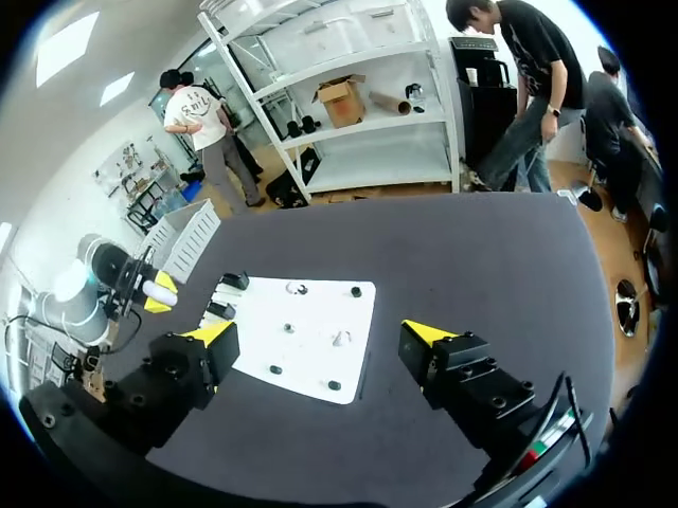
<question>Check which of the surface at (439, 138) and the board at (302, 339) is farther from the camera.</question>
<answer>surface at (439, 138)</answer>
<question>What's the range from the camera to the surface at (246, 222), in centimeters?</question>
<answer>52.5</answer>
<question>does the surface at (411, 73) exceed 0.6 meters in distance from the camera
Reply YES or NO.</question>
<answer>YES</answer>
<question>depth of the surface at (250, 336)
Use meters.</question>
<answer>0.304</answer>
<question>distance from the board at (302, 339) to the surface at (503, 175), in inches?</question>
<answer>60.0</answer>
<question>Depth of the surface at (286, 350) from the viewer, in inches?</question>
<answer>10.6</answer>
